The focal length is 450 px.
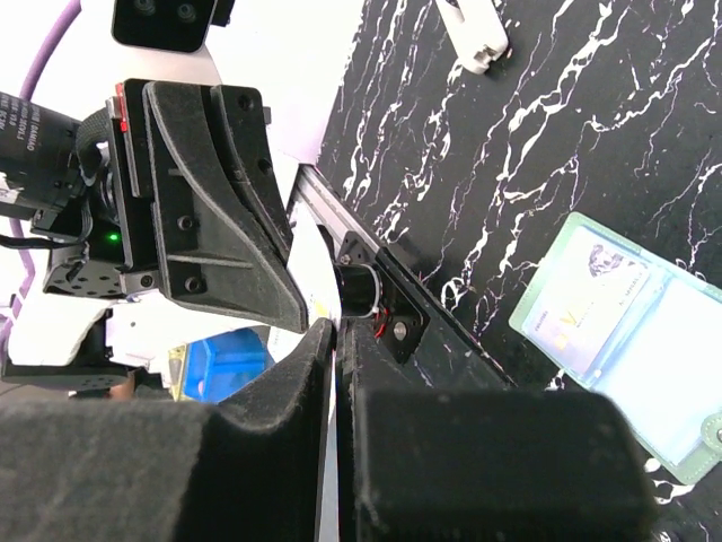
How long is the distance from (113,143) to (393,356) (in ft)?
1.23

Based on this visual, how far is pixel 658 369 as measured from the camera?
0.881 feet

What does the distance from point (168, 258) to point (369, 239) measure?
1.250ft

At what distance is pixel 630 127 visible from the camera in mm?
299

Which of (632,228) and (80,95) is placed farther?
(80,95)

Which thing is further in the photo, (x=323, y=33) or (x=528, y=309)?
(x=323, y=33)

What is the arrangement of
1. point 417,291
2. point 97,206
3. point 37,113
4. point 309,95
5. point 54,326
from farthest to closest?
point 309,95 → point 417,291 → point 54,326 → point 97,206 → point 37,113

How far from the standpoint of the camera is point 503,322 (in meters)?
0.38

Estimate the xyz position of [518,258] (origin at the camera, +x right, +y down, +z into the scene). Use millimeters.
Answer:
(131, -14, 371)

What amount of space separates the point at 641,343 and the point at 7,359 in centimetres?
53.9

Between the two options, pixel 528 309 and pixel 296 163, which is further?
pixel 296 163

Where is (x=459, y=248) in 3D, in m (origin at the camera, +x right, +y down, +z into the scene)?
(0.095, -0.026, 0.431)

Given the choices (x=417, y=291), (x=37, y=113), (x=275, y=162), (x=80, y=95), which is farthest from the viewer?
(x=275, y=162)

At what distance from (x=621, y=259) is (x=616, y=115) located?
10.2cm

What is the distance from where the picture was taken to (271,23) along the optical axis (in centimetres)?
60.2

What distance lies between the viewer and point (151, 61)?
20.7 centimetres

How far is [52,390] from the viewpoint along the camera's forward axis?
18.74 inches

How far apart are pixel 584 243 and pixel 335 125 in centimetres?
45.2

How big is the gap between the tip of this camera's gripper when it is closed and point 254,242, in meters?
0.06

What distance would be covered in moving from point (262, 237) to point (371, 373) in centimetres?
10.5

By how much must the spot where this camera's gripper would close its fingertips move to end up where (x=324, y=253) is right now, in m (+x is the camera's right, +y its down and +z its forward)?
(-0.005, -0.025, 0.010)

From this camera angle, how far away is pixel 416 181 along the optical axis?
491 millimetres

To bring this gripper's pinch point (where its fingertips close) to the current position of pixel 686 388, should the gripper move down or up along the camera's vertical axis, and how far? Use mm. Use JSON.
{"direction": "down", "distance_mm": 49}

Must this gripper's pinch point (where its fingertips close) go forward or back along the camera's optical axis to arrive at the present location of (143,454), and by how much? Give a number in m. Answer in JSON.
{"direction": "back", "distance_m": 0.119}

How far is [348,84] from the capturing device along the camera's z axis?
637 millimetres

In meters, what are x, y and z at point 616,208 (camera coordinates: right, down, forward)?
(0.176, -0.046, 0.304)

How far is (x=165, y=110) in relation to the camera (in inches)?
7.26
